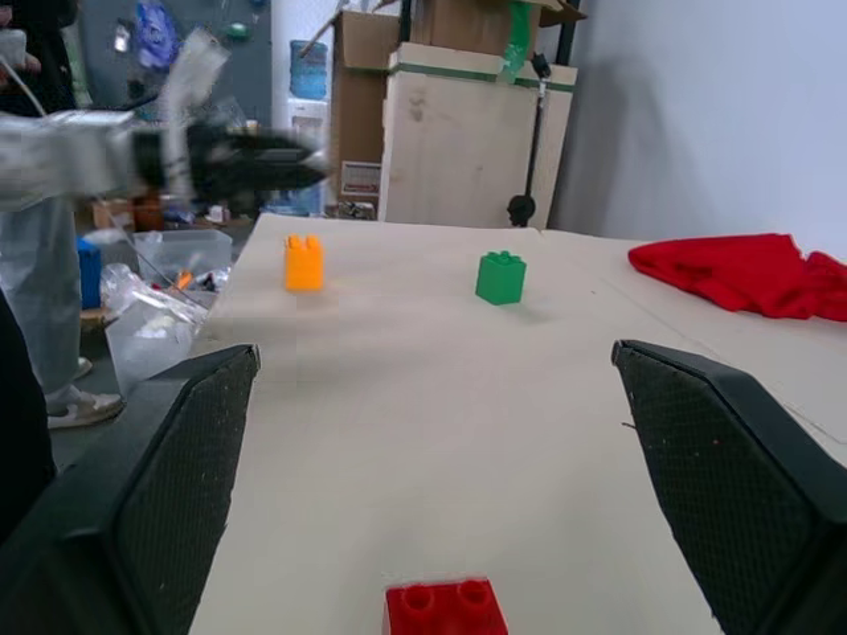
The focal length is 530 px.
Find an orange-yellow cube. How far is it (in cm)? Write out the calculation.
Position in the image: (305, 257)
Edges: (303, 242), (303, 290)
Apparent size = 290 - 242 = 48 px
Actual size ≈ 4.3 cm
Distance from the camera = focal length * actual size / apparent size = 530 * 4.3 / 48 = 47.5 cm
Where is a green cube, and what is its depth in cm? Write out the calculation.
Position in the image: (498, 281)
Edges: (497, 305), (505, 251)
Apparent size = sqrt((505 - 497)^2 + (305 - 251)^2) = 55 px
Actual size ≈ 5.2 cm
Distance from the camera = focal length * actual size / apparent size = 530 * 5.2 / 55 = 50.1 cm
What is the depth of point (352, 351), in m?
0.369
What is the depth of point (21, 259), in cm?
114.7
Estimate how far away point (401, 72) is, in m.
1.144
